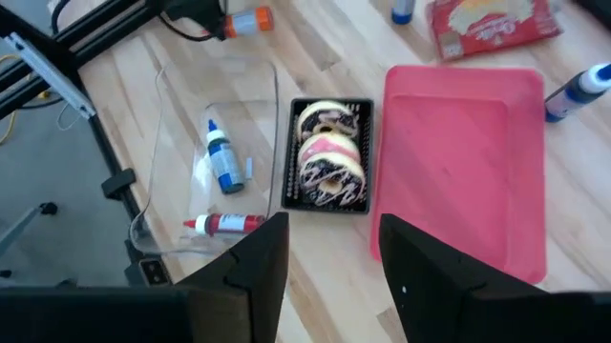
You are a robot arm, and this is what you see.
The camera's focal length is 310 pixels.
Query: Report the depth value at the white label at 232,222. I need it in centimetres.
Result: 42.7 cm
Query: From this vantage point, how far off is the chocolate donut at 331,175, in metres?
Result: 0.376 m
